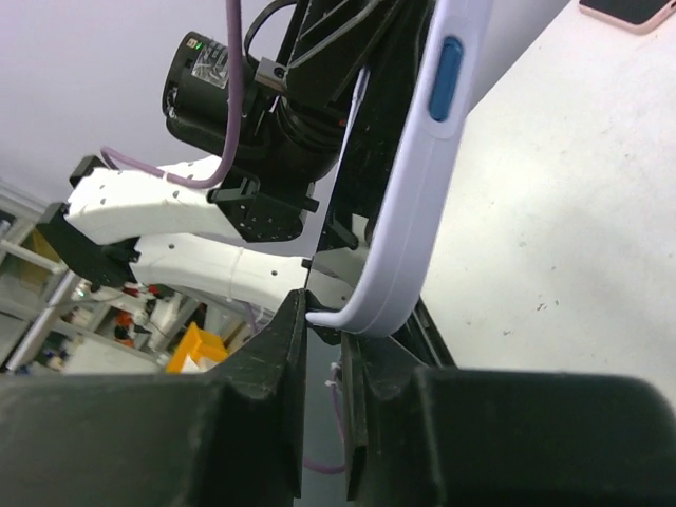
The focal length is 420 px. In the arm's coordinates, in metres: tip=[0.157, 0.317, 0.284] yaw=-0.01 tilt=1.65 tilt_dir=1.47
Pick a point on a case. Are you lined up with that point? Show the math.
Case: at (423, 180)
Spot straight below the gripper: (650, 487)
Gap right in the image ≈ 0.066 m (as if seen from straight overhead; perspective puts the point's pixel left of the landing spot)
Gap up in the image ≈ -0.029 m (as if seen from straight overhead; perspective puts the point's pixel above the landing spot)
Image right, in the arm's axes = (cos(yaw), sin(yaw)) = (cos(-0.01), sin(-0.01)) = (1.000, -0.010)
Image up, in the arm's axes = (-sin(yaw), cos(yaw)) = (0.010, 1.000)
Move = gap right × image right + gap up × image up = 0.066 × (1.000, -0.010) + (-0.029) × (0.010, 1.000) = (0.066, -0.030) m
New position = tip + move = (0.157, 0.317) + (0.066, -0.030) = (0.223, 0.287) m
Distance to move = √(0.066² + (-0.030)²) = 0.072 m
Lined up (within 0.02 m)? 0.072 ≥ 0.02, so no
